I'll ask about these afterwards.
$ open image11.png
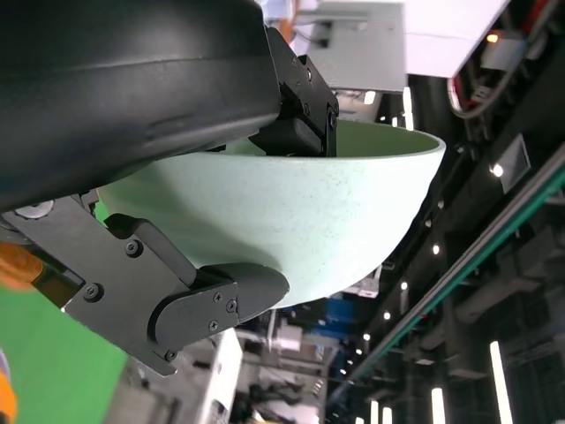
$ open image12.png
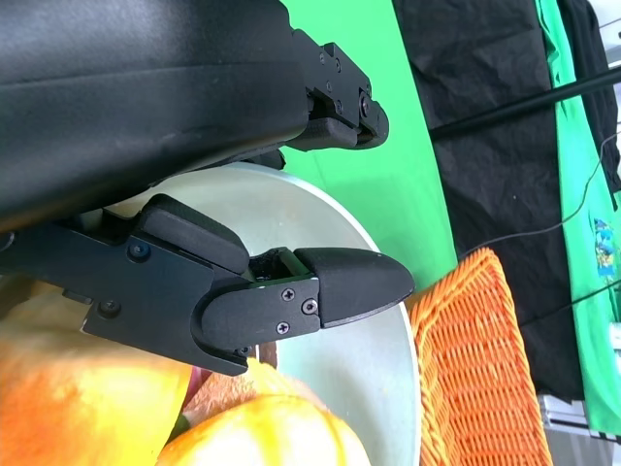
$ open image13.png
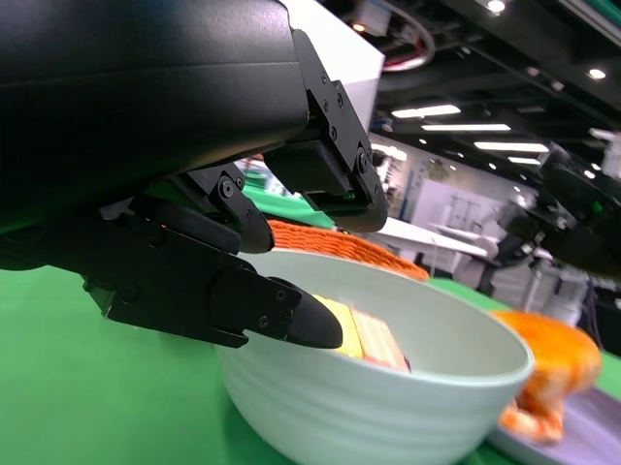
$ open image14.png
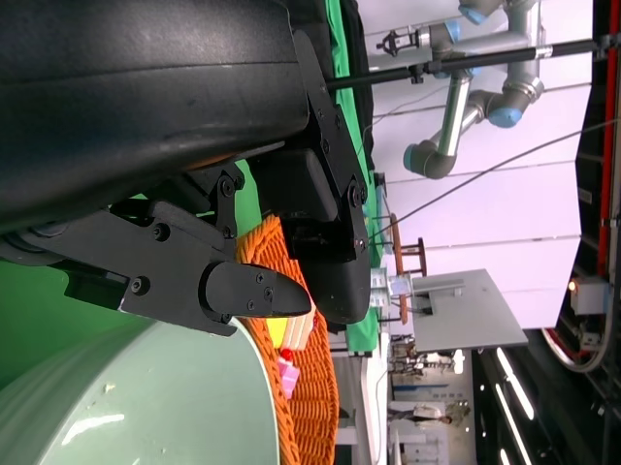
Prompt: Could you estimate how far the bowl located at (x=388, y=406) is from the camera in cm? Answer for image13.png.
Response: 16

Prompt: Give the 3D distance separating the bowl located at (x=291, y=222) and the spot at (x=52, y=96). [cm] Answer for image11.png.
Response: 9

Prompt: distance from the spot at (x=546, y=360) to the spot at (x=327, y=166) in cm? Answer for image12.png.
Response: 74

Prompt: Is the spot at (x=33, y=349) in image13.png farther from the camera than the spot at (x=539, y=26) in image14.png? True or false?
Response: false

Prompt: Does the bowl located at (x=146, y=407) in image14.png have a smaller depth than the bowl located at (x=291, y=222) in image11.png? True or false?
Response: false

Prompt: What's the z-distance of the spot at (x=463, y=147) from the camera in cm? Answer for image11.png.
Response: 522

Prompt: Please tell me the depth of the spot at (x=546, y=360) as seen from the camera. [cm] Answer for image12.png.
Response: 79

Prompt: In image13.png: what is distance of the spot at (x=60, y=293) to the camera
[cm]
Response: 35

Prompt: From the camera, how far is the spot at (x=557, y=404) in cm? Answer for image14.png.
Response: 511

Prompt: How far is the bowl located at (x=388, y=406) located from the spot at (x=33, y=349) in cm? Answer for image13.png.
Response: 25

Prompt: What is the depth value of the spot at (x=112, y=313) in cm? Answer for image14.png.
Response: 25

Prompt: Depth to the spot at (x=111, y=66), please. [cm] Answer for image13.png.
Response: 5

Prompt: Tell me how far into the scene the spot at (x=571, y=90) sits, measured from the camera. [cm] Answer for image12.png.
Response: 62

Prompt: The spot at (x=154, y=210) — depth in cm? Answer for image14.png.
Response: 9

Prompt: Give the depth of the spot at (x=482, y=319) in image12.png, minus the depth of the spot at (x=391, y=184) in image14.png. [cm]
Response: -182

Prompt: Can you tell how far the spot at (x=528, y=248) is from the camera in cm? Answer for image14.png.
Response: 216

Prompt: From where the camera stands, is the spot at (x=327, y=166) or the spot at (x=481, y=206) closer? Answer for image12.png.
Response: spot at (x=327, y=166)

